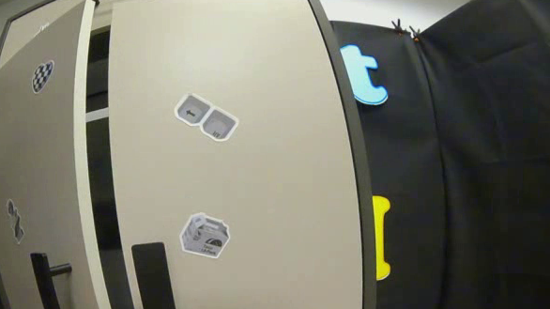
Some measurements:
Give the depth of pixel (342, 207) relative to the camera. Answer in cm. 32.4
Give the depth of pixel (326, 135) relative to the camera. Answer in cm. 33.8
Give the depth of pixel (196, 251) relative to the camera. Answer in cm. 29.8
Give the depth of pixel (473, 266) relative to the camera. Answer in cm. 81.6
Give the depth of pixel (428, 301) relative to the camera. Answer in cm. 91.9
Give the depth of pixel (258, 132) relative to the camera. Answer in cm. 33.1
